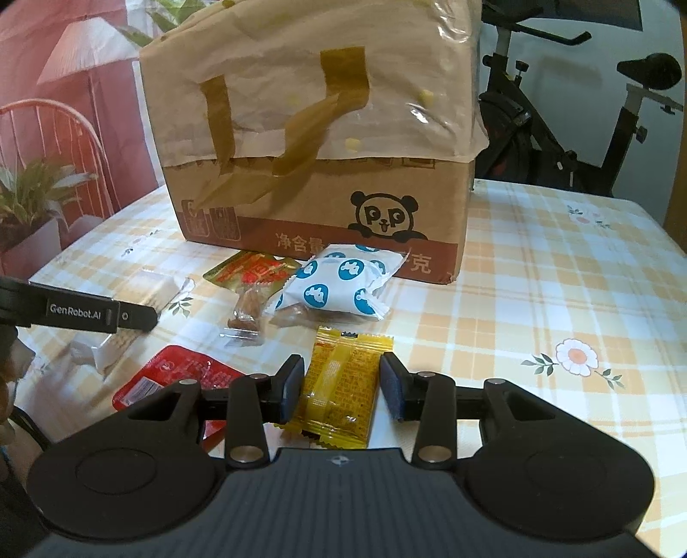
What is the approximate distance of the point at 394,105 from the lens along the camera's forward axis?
0.524 feet

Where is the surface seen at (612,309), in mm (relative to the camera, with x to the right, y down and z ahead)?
(199, 19, 171)

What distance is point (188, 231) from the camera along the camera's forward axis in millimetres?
318

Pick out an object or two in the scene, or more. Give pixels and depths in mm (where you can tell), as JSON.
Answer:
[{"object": "yellow packet", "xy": [344, 378], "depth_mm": 136}, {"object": "small clear-wrapped bar", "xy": [246, 313]}, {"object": "red packet", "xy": [171, 374]}, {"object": "gold-and-red pouch", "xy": [253, 271], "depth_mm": 254}]

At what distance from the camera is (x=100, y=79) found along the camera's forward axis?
0.39 m

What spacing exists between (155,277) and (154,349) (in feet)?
0.24

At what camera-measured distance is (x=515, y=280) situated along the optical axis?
0.21 metres

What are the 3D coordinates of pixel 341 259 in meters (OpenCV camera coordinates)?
(0.000, -0.015, 0.200)

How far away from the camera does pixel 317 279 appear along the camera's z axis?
0.20 m

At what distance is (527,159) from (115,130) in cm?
130.6

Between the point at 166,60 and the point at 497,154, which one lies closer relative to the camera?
the point at 166,60

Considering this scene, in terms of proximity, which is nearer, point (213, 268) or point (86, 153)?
point (213, 268)

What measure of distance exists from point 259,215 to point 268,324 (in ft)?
0.32

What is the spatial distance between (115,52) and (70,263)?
1.452ft

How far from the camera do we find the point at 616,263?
213mm

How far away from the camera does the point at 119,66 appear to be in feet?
1.37

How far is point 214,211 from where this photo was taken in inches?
11.00

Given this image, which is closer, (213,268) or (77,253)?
(213,268)
